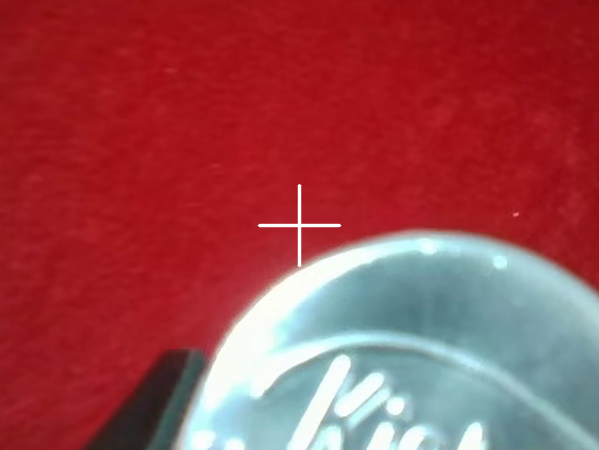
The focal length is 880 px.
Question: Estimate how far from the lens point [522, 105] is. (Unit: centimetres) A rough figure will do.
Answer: 19 centimetres

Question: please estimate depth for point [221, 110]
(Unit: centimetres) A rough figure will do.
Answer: 19 centimetres

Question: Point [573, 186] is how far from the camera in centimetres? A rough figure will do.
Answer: 18 centimetres

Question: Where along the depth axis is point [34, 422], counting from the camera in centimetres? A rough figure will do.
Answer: 17 centimetres

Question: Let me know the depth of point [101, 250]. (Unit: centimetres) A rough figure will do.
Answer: 18 centimetres

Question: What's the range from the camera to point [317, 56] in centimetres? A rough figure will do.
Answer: 19 centimetres

